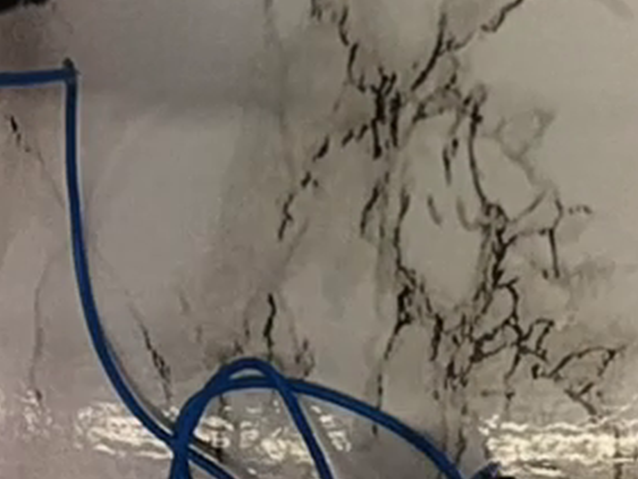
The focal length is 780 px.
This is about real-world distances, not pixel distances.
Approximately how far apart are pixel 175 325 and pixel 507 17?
0.08m

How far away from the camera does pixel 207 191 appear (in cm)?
13.6

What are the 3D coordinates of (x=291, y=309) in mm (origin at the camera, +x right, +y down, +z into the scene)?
(-5, 12, 132)

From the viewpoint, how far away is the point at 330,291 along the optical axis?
0.431 ft

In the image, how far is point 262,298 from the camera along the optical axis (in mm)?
133

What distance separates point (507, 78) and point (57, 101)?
84mm

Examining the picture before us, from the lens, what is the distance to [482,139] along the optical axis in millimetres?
132

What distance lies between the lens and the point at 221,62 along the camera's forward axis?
0.457 ft

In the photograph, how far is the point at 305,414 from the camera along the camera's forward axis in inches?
5.08

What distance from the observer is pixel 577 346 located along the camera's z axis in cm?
12.5

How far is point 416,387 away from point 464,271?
2.1cm

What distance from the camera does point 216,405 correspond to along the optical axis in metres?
0.13

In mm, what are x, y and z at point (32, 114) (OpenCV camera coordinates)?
(-55, -22, 143)

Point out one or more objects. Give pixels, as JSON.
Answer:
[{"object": "blue cable", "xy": [73, 239]}]

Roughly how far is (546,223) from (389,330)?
32 mm
